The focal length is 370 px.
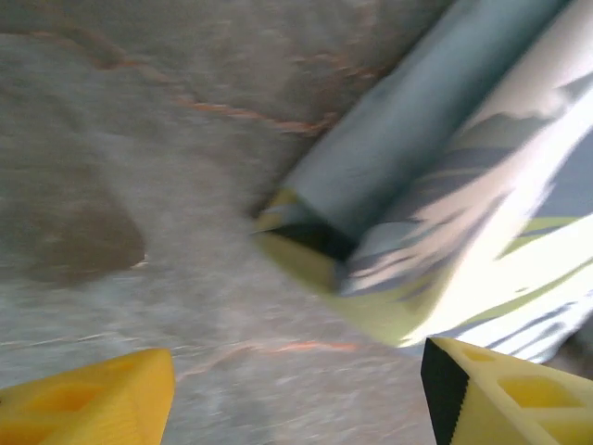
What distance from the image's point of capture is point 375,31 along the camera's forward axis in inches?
3.65

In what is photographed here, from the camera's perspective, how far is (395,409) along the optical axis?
0.30 metres

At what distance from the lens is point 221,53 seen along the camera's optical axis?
0.258 feet

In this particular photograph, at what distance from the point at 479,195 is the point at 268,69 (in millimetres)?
59

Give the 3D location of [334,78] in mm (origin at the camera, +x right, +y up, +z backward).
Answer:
(11, 38, -95)

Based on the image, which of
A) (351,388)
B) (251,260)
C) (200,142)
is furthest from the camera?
(351,388)

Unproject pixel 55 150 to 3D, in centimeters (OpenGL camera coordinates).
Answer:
(-4.9, 1.5, -7.4)

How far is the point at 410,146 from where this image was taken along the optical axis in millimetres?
97

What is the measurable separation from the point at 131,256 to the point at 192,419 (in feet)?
0.33

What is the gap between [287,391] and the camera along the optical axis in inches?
7.42

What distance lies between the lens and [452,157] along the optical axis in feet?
0.29

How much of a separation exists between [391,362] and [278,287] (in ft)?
0.45

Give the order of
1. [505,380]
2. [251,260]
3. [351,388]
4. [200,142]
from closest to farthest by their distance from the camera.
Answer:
[505,380], [200,142], [251,260], [351,388]

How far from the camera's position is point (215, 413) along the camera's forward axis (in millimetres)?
167

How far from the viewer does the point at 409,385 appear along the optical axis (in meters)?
0.28

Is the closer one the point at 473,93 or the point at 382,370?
the point at 473,93

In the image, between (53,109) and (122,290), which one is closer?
(53,109)

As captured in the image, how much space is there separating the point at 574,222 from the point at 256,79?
0.11m

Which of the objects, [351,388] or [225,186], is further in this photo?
[351,388]

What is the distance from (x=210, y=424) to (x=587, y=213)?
0.18 metres

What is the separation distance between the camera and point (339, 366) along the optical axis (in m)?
0.20

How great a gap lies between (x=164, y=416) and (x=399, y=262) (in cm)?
6.7

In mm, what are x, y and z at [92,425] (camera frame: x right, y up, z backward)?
(-30, -31, -55)
